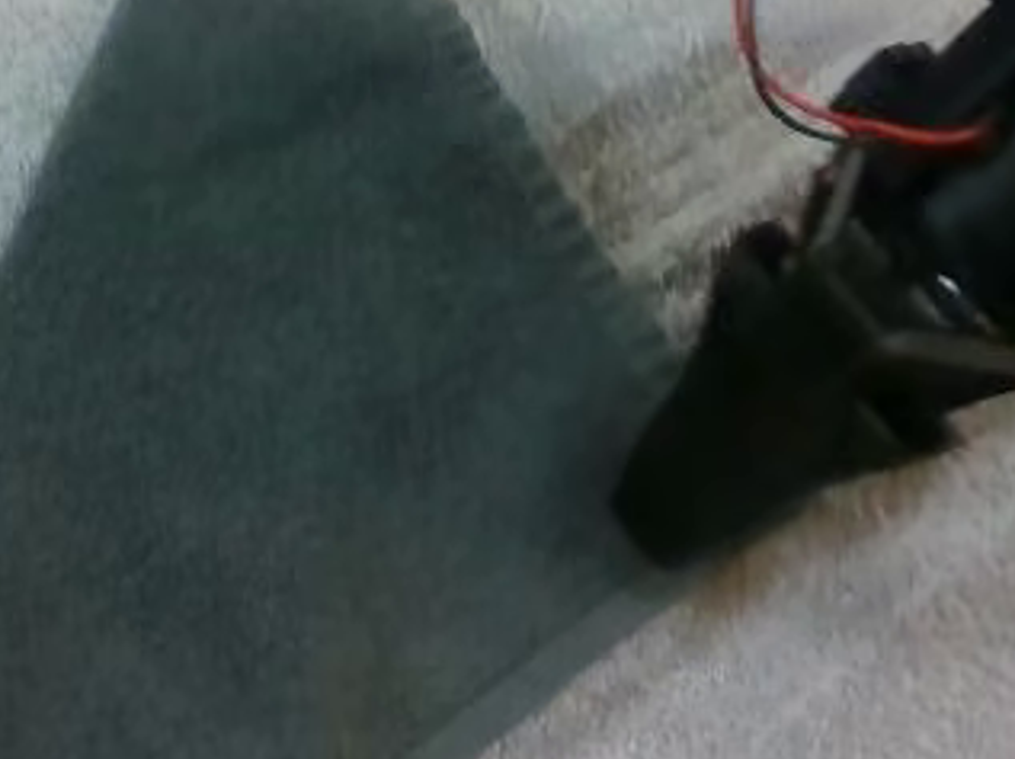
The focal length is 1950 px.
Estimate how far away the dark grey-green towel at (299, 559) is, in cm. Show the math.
Actual size ≈ 15.9 cm
Edges: (17, 224), (466, 758)
Size in the image = √((466 - 17)² + (758 - 224)²) = 698 px
Distance from the camera = focal length · actual size / size in the image = 1950 · 15.9 / 698 = 44.4 cm
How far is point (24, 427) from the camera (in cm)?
42.3
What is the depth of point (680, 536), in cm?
41.1
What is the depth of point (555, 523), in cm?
43.4
